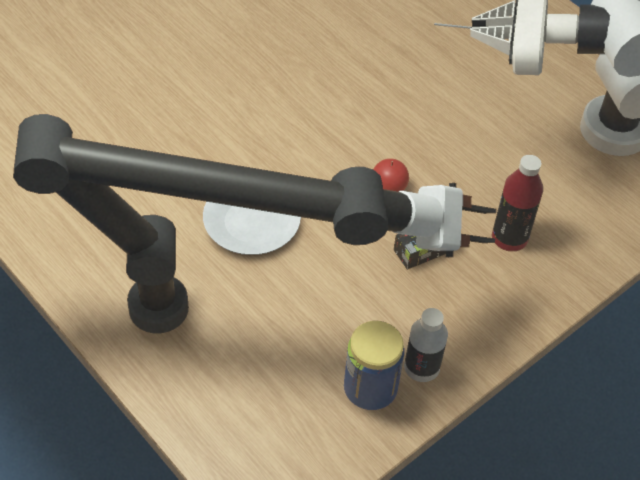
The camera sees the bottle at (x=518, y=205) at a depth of 1.70 m.
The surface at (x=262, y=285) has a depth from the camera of 1.73 m.
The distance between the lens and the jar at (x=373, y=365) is 1.51 m.
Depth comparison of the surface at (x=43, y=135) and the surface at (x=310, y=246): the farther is the surface at (x=310, y=246).
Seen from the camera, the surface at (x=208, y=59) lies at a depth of 2.02 m.
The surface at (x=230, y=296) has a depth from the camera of 1.71 m.
